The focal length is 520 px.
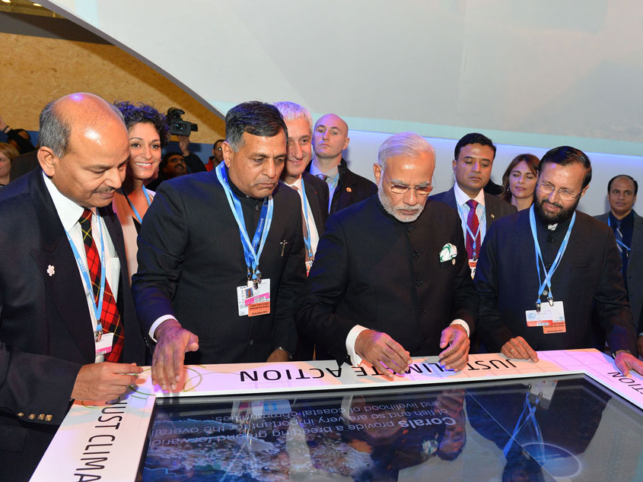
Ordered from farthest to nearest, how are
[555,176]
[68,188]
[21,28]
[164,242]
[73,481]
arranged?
1. [21,28]
2. [555,176]
3. [164,242]
4. [68,188]
5. [73,481]

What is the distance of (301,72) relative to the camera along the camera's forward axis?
5.07 meters

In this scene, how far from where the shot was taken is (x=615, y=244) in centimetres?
255

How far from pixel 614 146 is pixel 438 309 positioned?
16.1ft

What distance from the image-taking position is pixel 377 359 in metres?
1.78

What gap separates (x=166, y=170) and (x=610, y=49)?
4.97 metres

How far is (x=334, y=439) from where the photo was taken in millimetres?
1358

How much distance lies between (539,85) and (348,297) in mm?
4438

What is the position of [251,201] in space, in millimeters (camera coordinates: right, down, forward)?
(-305, -174, 2275)

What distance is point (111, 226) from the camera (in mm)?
1999

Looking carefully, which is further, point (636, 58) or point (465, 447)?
point (636, 58)

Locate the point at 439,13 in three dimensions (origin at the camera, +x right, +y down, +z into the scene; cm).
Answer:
(119, -229, 526)

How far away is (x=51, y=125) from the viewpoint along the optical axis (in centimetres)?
162

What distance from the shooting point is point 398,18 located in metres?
5.18

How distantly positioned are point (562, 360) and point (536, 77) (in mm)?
4380

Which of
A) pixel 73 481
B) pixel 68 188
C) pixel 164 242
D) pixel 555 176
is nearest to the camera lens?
pixel 73 481

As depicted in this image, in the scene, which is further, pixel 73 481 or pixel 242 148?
pixel 242 148

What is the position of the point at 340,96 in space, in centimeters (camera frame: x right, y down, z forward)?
(19, -146, 526)

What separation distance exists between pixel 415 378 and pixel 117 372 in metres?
0.98

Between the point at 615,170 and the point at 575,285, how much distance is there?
5.12 metres

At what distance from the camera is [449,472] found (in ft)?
4.08

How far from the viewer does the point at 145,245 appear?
6.96 ft
